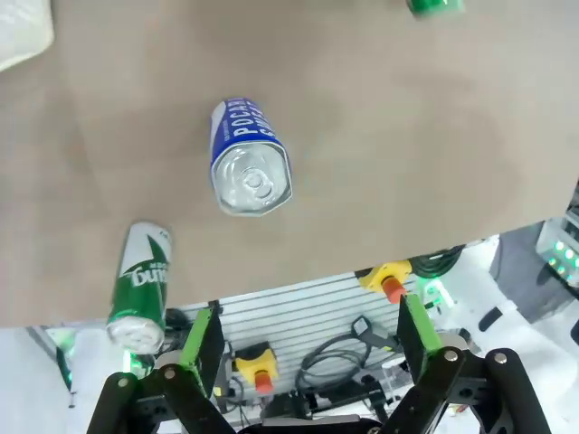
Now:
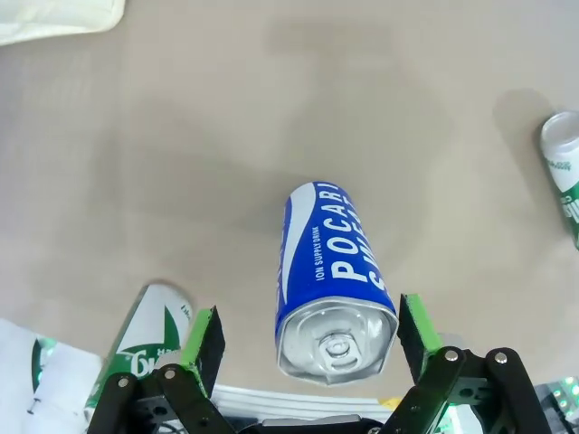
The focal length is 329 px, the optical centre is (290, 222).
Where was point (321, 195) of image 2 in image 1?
[229, 104]
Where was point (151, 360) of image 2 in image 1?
[147, 271]
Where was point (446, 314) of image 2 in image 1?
[372, 177]
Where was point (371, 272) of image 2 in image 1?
[262, 129]
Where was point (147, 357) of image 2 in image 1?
[143, 270]
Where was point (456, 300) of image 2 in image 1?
[376, 163]
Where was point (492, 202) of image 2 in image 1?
[372, 76]
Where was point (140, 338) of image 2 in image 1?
[135, 260]
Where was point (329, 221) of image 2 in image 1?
[234, 114]
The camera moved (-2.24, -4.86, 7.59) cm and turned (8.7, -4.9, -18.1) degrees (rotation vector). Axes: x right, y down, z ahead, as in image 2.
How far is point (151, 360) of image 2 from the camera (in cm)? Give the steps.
In image 1: (147, 271)
Lens distortion: too large to triangulate
Depth ≈ 20.1 cm
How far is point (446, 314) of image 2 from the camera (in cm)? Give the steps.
In image 1: (372, 177)
Lens distortion: too large to triangulate
Depth ≈ 28.6 cm
